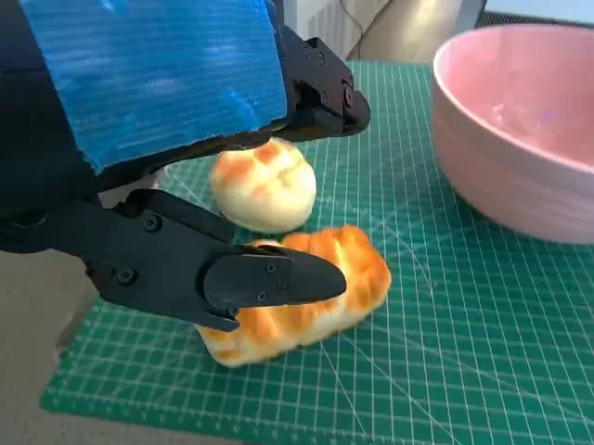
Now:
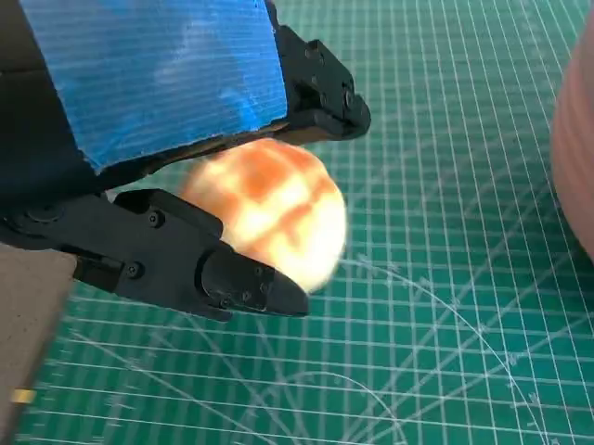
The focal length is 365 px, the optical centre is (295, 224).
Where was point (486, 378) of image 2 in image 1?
[398, 256]
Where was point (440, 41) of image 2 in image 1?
[388, 96]
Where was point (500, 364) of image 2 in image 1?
[407, 250]
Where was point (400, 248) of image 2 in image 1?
[352, 195]
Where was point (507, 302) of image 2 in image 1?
[414, 222]
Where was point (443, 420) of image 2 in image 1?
hidden
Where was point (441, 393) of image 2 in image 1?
hidden
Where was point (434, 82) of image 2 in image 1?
[382, 116]
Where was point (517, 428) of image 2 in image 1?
[413, 278]
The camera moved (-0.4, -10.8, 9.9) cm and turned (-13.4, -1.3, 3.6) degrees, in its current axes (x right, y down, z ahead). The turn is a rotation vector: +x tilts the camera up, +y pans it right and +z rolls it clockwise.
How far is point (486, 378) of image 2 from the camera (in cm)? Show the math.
Same point in image 1: (398, 256)
Lens distortion: small
Without the rotation = (398, 256) rotated by (13.4, 1.3, -3.6) degrees = (407, 163)
Disparity in y = 163 − 378 = -215 px
Pixels from centre = 163 − 224 = -61 px
Depth = (focal length × move down − pixels from centre × move ahead) ÷ disparity = (365 × (-10.8) − (-61) × 9.9) ÷ (-215) = (-3942 − (-603.9)) ÷ (-215) = -3338.1 ÷ (-215) = 15.5 cm
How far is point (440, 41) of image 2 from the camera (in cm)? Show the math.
Same point in image 1: (388, 96)
Lens distortion: small
Without the rotation = (388, 96) rotated by (13.4, 1.3, -3.6) degrees = (397, -19)
Disparity in y = -19 − 41 = -60 px
Pixels from centre = -19 − 224 = -243 px
Depth = (focal length × move down − pixels from centre × move ahead) ÷ disparity = (365 × (-10.8) − (-243) × 9.9) ÷ (-60) = (-3942 − (-2405.7)) ÷ (-60) = -1536.3 ÷ (-60) = 25.6 cm
